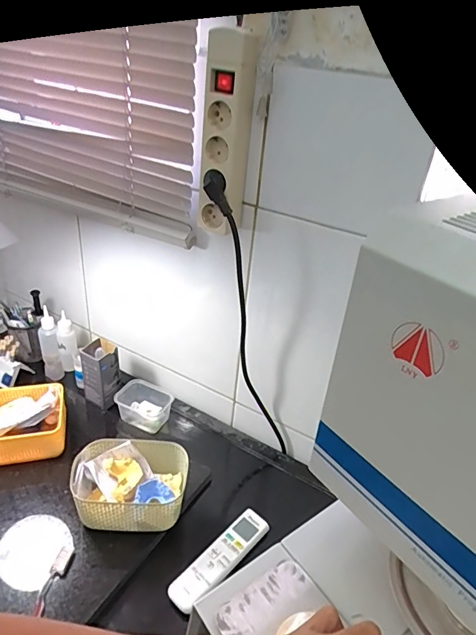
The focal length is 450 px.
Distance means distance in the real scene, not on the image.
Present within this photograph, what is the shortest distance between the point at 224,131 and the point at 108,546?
2.066 feet

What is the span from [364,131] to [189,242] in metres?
0.327

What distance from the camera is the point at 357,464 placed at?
35.1 cm

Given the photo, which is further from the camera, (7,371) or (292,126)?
(7,371)

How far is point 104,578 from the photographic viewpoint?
25.08 inches

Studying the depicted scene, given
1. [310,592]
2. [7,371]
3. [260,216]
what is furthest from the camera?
[7,371]

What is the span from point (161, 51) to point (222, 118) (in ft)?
0.812

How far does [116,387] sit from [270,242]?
468mm

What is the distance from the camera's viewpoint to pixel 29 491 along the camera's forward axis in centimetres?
74.7

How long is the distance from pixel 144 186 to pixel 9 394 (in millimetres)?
469

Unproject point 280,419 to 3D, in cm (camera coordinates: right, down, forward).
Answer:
(8.2, 19.5, 85.1)

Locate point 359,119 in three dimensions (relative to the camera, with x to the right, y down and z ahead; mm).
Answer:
(153, -249, 562)

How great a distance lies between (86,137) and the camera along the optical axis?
85.3 centimetres

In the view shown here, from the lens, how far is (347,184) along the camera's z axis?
0.610 meters

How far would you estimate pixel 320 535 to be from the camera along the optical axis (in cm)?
49.9

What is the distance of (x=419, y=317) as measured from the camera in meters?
0.296

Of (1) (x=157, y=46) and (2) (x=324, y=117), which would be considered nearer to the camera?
(2) (x=324, y=117)

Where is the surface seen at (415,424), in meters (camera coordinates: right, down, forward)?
(0.127, 0.077, 0.320)

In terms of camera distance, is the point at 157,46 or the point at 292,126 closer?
the point at 292,126

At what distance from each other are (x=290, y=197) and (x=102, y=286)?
1.782ft

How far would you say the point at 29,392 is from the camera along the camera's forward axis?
0.862 meters

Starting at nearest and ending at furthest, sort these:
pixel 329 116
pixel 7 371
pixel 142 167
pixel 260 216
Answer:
1. pixel 329 116
2. pixel 260 216
3. pixel 142 167
4. pixel 7 371

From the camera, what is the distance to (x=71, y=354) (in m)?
0.989
